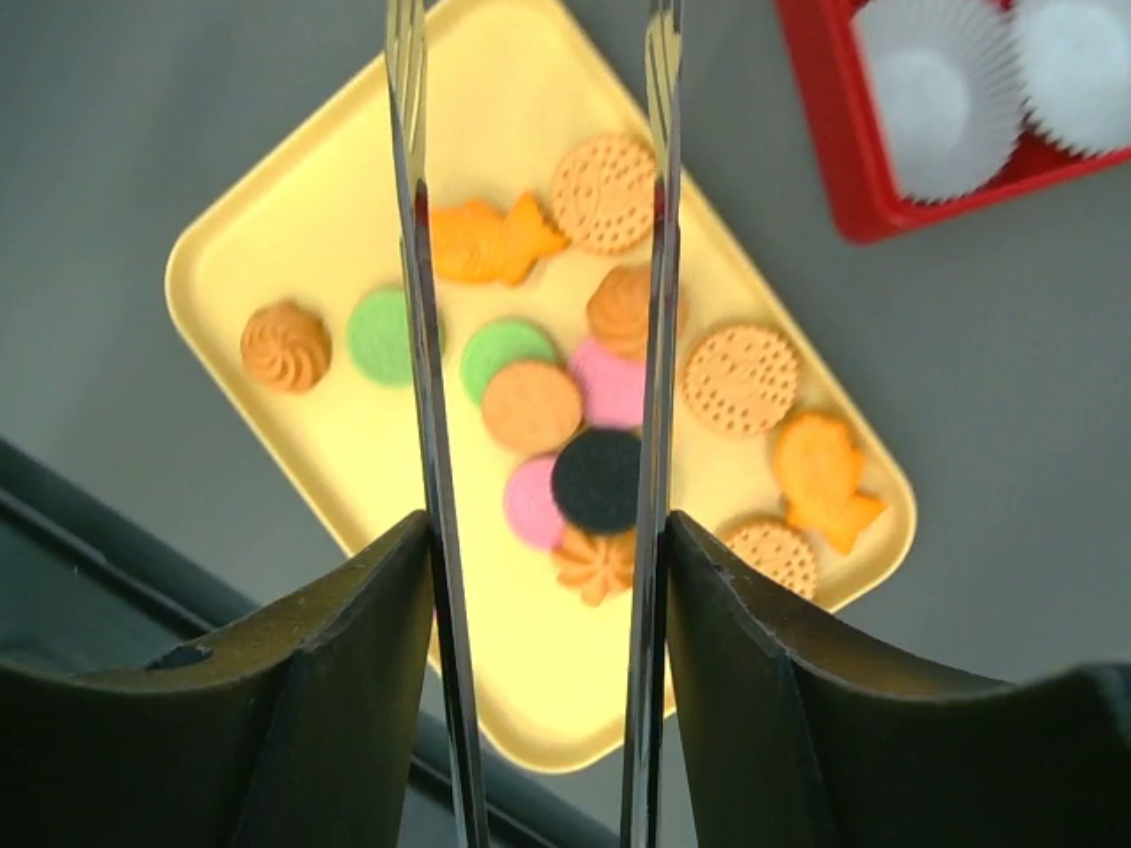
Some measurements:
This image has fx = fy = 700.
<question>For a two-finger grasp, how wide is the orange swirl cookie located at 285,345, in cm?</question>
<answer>about 4.0 centimetres</answer>
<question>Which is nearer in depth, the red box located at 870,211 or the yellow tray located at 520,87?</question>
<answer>the red box</answer>
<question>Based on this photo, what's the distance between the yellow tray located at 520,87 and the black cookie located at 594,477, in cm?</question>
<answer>about 17.0 centimetres</answer>
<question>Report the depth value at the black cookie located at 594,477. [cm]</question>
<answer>about 29.3 centimetres</answer>
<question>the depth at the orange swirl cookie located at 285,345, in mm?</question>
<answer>about 309 millimetres</answer>
